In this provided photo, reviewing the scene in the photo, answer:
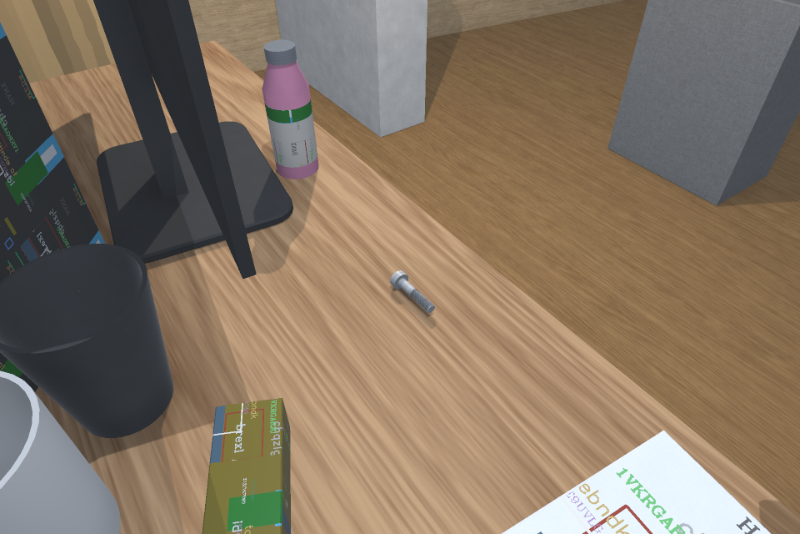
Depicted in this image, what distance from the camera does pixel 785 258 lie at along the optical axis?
1.776 metres

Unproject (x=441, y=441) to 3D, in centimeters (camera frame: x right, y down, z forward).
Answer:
(2.8, 11.7, 37.6)

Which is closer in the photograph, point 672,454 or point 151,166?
point 672,454

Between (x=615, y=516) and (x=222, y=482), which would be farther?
(x=222, y=482)

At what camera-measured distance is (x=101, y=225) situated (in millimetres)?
553

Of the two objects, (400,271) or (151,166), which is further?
(151,166)

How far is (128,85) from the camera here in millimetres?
489

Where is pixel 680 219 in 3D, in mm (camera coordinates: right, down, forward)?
(968, -165, 1930)

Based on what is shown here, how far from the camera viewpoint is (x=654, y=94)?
200.7cm

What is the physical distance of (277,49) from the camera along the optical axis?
529 mm

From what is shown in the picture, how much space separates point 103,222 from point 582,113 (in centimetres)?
233.3

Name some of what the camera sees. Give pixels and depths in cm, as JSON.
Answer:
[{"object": "cup", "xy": [101, 365], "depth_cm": 32.2}, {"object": "bottle", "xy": [289, 112], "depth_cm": 55.8}]

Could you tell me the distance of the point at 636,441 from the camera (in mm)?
375

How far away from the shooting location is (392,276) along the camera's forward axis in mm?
477

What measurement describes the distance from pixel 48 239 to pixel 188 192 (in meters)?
0.174

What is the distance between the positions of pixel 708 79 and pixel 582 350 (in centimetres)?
177.6

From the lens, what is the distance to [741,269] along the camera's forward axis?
173.8cm

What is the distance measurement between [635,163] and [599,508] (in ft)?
7.444
